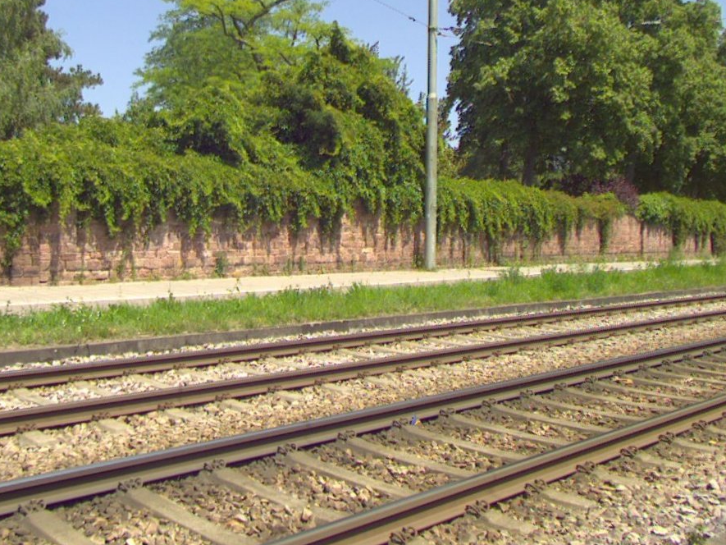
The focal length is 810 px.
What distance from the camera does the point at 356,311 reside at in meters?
12.5

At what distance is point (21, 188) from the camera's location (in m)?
13.8

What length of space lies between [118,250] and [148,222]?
0.90 metres

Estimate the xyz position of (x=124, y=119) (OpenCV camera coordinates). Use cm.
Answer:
(-551, -342, 1816)

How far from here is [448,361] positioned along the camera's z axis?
31.8 feet

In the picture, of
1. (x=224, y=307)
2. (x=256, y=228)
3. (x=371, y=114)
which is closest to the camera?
(x=224, y=307)

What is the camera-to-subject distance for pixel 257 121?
21868 mm

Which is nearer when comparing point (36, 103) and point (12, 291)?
point (12, 291)

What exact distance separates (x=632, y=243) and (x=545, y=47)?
9109 millimetres

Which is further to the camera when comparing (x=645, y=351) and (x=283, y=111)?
(x=283, y=111)

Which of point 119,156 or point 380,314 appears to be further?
point 119,156

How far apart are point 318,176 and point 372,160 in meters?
1.95

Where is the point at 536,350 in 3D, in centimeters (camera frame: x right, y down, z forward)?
(213, 94, 1095)

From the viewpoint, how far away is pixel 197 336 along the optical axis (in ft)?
32.6

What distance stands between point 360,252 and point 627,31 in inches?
878

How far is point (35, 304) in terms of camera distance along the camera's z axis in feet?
37.8

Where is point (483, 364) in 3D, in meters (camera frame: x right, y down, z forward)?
(1.34, 1.00, 9.84)

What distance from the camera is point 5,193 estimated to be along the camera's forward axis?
44.8 ft

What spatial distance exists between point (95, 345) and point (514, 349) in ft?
17.4

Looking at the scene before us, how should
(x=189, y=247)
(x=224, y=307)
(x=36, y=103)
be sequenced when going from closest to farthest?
1. (x=224, y=307)
2. (x=189, y=247)
3. (x=36, y=103)

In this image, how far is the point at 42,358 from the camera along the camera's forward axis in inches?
328

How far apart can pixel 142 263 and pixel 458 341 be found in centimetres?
746

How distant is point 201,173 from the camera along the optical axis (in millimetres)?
17165
